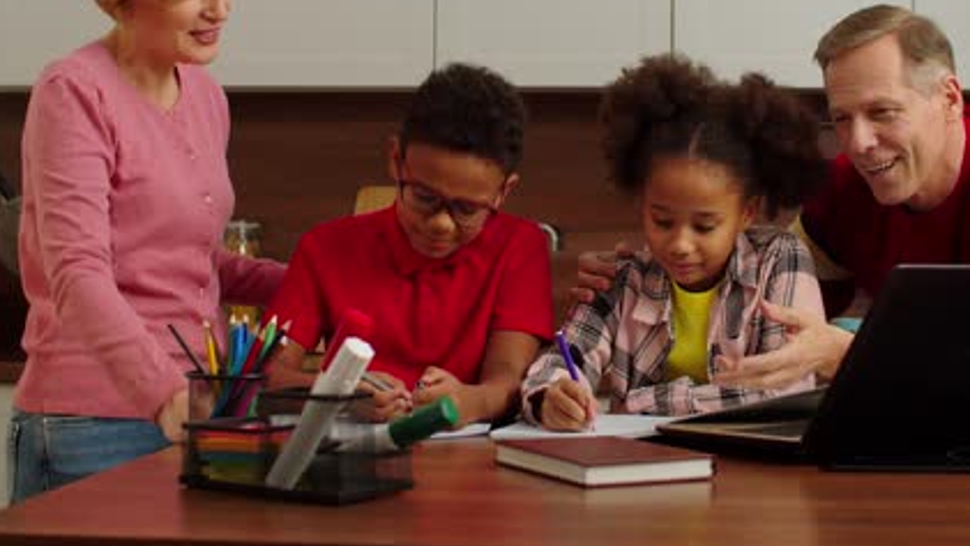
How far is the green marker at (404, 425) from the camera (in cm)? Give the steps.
Edges: (333, 446), (459, 413)
True span parallel to the image plane ≈ 9.1 cm
Apparent span = √((459 - 333)² + (446 - 413)²) = 130 px
Focal length ≈ 1480 px
Depth = focal length × true span / apparent span = 1480 × 9.1 / 130 = 103.6 cm
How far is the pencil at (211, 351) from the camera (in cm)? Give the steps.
Edges: (208, 321), (215, 375)
True span parallel to the image plane ≈ 4.5 cm
Apparent span = √((215 - 208)² + (375 - 321)²) = 54 px
Depth = focal length × true span / apparent span = 1480 × 4.5 / 54 = 123.3 cm
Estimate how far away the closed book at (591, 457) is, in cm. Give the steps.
Edges: (495, 457), (714, 466)
True span parallel to the image plane ≈ 16.2 cm
Apparent span = √((714 - 495)² + (466 - 457)²) = 219 px
Depth = focal length × true span / apparent span = 1480 × 16.2 / 219 = 109.5 cm
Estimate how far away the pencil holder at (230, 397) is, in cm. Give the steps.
Edges: (188, 386), (262, 386)
True span parallel to the image plane ≈ 5.6 cm
Apparent span = 262 - 188 = 74 px
Depth = focal length × true span / apparent span = 1480 × 5.6 / 74 = 112.0 cm
